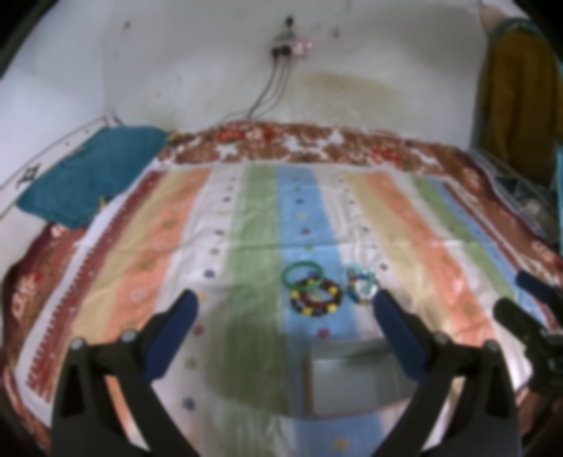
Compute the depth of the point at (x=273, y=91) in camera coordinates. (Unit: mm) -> 813 mm
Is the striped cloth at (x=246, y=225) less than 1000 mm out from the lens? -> yes
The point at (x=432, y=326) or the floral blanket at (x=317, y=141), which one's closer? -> the point at (x=432, y=326)
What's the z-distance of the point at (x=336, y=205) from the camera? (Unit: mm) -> 550 mm
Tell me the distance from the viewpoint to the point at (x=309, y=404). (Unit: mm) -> 169 mm
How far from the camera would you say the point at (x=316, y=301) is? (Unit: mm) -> 340 mm
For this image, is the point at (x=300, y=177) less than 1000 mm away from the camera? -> yes
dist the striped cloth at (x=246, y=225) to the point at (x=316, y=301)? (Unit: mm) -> 232 mm
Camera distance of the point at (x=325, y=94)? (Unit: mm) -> 824 mm
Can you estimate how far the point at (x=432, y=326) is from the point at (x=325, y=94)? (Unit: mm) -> 956 mm
